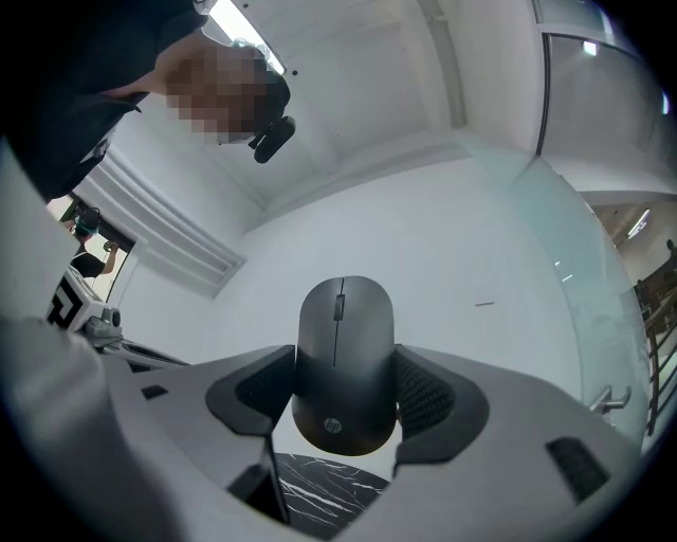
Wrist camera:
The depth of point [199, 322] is 133.1 cm.
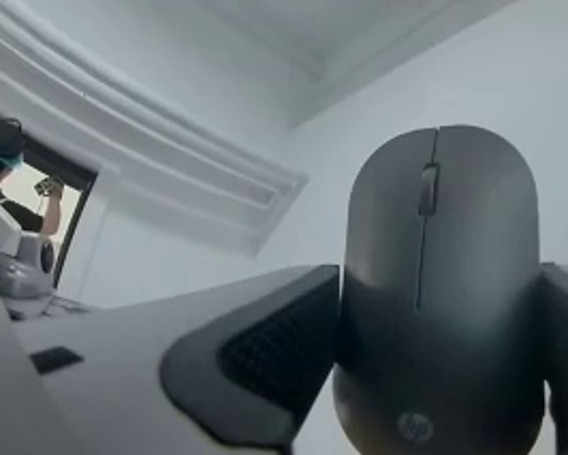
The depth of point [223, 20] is 210.2 cm.
